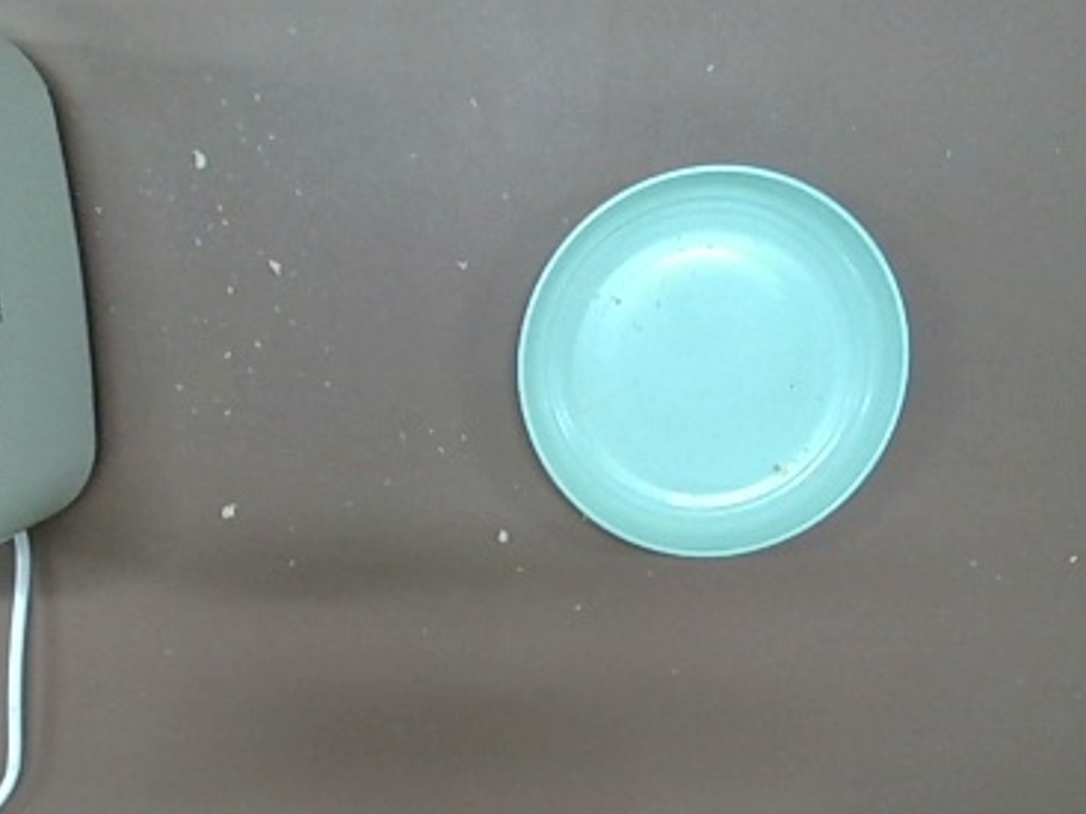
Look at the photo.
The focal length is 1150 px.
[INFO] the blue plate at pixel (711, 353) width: 7.7 inches.
